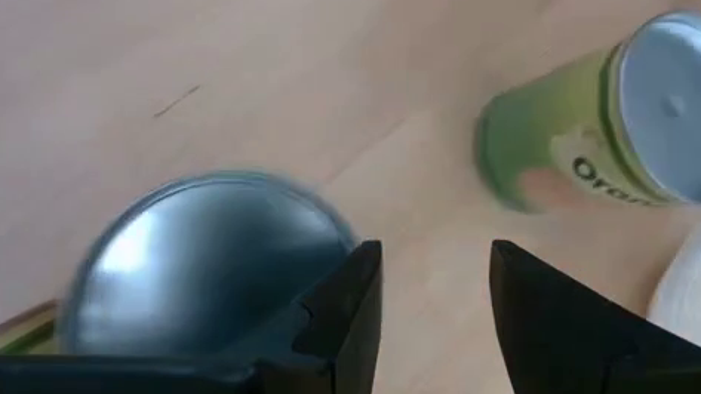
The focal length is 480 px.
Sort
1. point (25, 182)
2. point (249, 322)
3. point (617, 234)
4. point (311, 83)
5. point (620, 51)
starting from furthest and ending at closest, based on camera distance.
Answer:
point (617, 234) > point (311, 83) > point (25, 182) > point (620, 51) > point (249, 322)

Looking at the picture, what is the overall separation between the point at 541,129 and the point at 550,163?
0.046ft

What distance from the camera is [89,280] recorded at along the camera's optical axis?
104 millimetres

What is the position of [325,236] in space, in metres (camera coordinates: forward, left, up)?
(0.115, 0.006, -0.009)

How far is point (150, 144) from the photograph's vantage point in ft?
0.66

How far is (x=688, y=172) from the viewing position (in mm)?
152

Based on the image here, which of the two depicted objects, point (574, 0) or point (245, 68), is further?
point (574, 0)

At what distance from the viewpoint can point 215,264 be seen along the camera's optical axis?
0.356ft

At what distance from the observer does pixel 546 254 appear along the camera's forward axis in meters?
0.24

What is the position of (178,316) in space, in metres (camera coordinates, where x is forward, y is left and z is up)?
(0.106, 0.036, -0.025)

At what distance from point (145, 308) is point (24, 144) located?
124 millimetres

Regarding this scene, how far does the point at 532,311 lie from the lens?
0.08m

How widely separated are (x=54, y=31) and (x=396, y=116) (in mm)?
144

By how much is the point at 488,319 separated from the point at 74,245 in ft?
0.60

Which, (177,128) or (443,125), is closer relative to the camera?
(177,128)

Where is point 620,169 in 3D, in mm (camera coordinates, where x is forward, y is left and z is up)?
(154, -91, 9)

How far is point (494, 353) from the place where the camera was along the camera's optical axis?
0.23 m

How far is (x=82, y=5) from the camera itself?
7.68 inches

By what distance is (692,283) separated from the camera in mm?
251

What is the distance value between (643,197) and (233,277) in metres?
0.14

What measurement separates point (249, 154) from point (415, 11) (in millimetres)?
108

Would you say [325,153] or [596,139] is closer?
[596,139]

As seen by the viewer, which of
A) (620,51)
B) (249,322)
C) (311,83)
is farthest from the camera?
(311,83)
